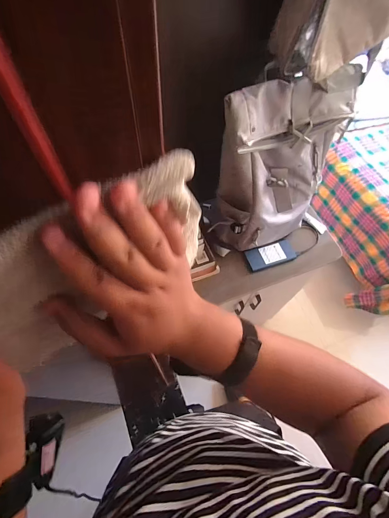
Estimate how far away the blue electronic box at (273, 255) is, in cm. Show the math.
Endpoints: (247, 264), (294, 249)
Actual size: about 15.2 cm
Size in pixels = sqrt((294 - 247)^2 + (264 - 249)^2) = 49 px
Focal length: about 290 px
Distance = focal length * actual size / size in pixels = 290 * 15.2 / 49 = 90.0 cm
